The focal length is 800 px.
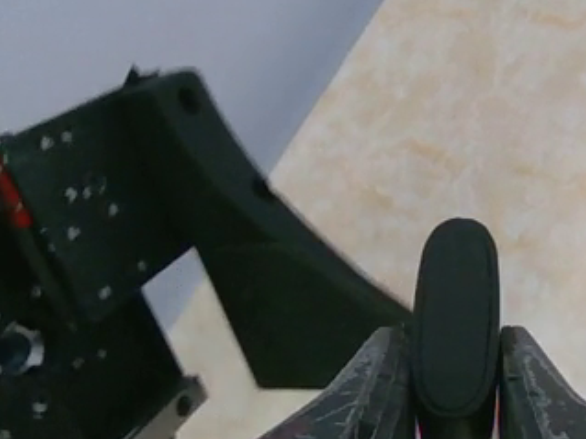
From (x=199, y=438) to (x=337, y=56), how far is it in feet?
1.244

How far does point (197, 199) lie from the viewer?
226mm

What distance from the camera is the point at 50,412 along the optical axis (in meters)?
0.197

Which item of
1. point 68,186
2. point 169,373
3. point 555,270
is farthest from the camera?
point 555,270

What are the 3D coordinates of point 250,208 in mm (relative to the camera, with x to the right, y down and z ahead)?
(-10, -3, 224)

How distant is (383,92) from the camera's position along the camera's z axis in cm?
69.7

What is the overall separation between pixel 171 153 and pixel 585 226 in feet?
1.211

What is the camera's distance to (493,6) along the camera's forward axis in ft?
2.150

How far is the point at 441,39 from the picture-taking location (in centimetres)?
67.8

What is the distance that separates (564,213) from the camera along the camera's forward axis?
20.72 inches

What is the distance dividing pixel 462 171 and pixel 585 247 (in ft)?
0.421

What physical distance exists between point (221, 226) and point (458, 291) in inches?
4.31

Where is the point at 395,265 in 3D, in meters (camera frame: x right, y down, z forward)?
(0.080, 0.035, 0.606)

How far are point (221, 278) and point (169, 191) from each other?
1.14 inches

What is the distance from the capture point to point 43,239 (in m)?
0.206

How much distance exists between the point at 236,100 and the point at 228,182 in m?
0.561

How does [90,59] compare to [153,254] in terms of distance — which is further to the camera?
[90,59]

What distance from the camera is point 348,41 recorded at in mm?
801

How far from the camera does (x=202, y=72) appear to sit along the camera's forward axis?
746 mm

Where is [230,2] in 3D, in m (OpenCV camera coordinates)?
(-0.051, -0.192, 0.738)

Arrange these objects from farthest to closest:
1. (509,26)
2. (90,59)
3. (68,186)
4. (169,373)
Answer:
(90,59) > (509,26) > (169,373) > (68,186)
